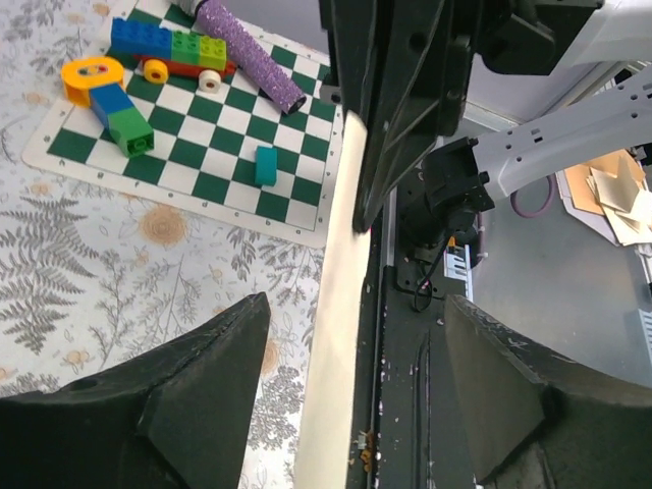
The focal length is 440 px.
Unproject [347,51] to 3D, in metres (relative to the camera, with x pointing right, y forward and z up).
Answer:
(0.009, 0.181, 0.080)

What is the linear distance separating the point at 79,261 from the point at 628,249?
33.11 inches

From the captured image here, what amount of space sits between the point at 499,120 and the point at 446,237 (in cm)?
37.7

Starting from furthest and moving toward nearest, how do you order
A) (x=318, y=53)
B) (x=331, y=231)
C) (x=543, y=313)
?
(x=318, y=53) > (x=543, y=313) > (x=331, y=231)

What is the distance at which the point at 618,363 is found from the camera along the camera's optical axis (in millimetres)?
617

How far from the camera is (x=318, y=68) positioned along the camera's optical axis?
0.678m

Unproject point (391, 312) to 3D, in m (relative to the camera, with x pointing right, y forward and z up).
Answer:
(0.081, 0.528, -0.082)

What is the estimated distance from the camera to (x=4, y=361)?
15.29 inches

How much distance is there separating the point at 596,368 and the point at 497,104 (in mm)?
480

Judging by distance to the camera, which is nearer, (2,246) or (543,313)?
(2,246)

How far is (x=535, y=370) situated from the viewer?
7.9 cm

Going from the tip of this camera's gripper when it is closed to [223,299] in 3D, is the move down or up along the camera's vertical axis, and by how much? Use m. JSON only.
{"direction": "down", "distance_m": 0.038}

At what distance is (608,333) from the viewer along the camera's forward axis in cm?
63.7

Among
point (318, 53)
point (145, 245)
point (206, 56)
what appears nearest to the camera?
point (145, 245)

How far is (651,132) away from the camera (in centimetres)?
38.6

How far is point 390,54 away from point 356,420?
1.284 ft

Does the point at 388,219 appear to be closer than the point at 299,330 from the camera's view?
No

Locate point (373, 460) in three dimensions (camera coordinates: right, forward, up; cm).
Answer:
(5.0, 45.0, -22.6)

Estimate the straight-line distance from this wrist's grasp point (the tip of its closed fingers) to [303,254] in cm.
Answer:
37.9

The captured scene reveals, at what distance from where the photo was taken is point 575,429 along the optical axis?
0.185 feet

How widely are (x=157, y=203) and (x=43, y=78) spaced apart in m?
0.196

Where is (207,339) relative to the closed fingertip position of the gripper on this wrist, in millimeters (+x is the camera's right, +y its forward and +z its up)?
(-36, -48, -1)

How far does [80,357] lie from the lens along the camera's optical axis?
40.7cm

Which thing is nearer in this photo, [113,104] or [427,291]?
[113,104]

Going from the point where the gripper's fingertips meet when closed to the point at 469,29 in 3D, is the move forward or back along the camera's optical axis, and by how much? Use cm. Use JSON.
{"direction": "forward", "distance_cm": 5.0}

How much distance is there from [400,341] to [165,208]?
308 mm

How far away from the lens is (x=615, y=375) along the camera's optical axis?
0.605 meters
